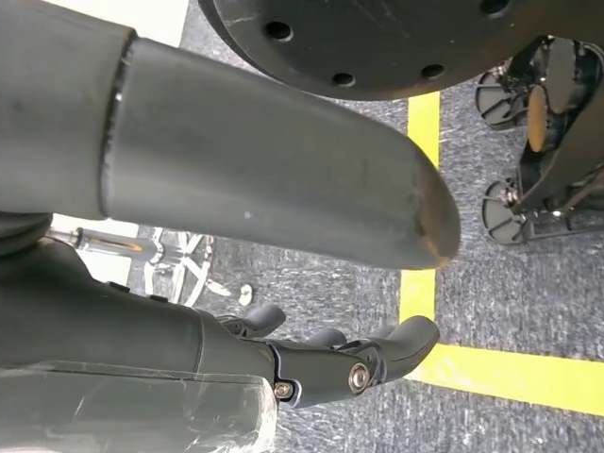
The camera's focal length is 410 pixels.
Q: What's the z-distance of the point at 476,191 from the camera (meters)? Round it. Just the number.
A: 0.65
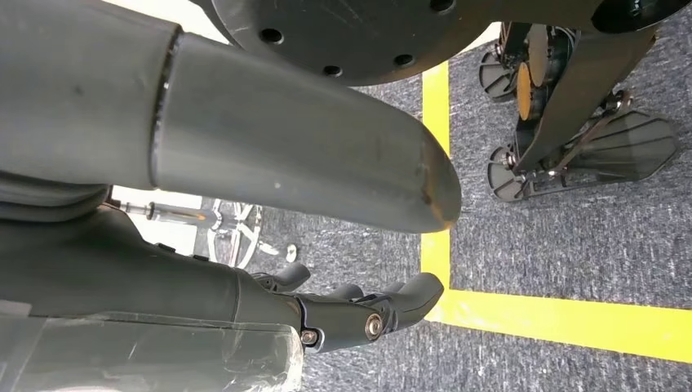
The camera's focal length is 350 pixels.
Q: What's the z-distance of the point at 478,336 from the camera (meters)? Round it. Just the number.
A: 0.61
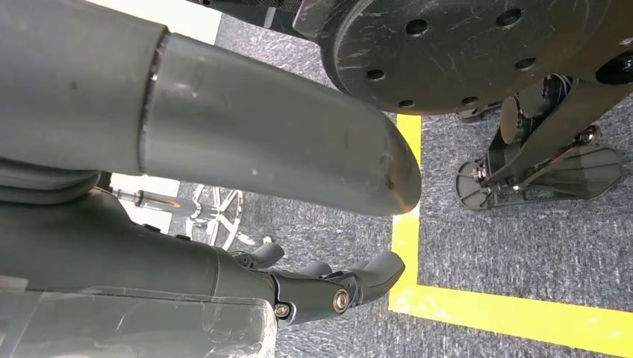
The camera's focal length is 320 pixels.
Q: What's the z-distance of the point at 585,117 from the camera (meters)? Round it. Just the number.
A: 0.31
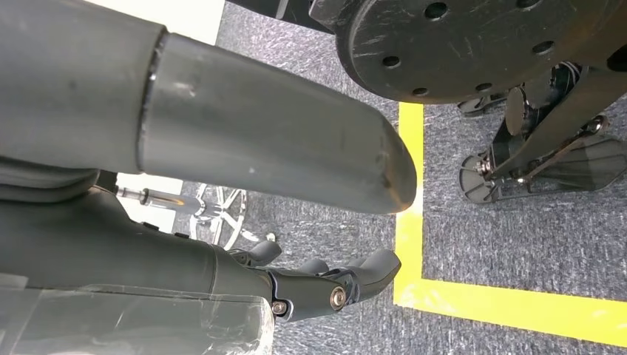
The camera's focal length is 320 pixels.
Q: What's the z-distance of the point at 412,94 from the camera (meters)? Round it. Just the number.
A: 0.18
